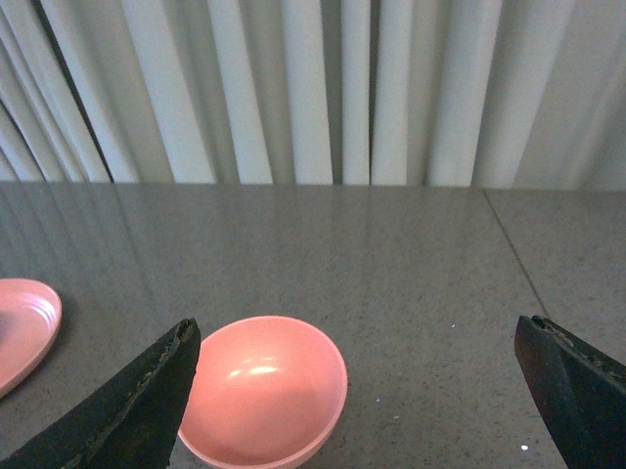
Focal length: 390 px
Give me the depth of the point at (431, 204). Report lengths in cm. That's 62.3 cm.
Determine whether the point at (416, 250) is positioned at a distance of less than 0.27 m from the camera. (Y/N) N
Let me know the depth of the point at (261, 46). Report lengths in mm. 588 mm.
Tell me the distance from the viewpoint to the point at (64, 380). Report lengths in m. I'd say 0.376 m.
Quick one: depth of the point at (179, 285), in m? That's 0.485 m.
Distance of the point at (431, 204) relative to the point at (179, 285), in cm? Around 39.9 cm.
